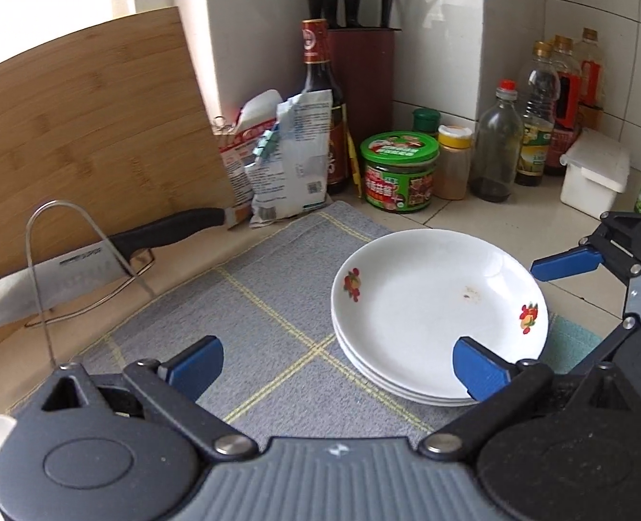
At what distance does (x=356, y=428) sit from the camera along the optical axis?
23.7cm

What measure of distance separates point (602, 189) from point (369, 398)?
0.438m

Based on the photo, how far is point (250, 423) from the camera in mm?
245

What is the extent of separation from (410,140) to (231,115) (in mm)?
244

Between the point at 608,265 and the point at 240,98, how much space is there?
0.458 meters

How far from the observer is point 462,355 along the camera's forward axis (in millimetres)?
125

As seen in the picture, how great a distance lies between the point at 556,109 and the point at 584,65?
0.196 meters

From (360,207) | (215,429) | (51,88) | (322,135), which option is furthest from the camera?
(360,207)

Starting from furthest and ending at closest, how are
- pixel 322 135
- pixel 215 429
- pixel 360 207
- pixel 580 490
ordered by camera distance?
pixel 360 207 → pixel 322 135 → pixel 215 429 → pixel 580 490

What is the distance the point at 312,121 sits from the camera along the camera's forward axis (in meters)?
0.407

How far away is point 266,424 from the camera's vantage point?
0.244 metres

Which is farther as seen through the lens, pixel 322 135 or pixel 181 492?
pixel 322 135

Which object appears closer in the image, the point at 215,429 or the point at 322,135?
the point at 215,429

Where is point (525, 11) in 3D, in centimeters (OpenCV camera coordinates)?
(35.9, -44.5, 44.1)

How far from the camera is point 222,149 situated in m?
0.426

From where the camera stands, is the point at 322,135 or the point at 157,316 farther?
the point at 322,135

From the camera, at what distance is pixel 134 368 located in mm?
92

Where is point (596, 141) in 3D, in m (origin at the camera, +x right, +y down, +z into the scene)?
(0.494, -0.213, 0.475)

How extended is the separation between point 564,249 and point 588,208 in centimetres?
12.2

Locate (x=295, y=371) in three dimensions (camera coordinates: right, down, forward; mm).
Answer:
(-21, 90, 279)

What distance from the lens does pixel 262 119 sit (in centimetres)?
43.5

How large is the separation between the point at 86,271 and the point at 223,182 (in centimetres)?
17.8

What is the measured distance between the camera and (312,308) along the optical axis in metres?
0.333
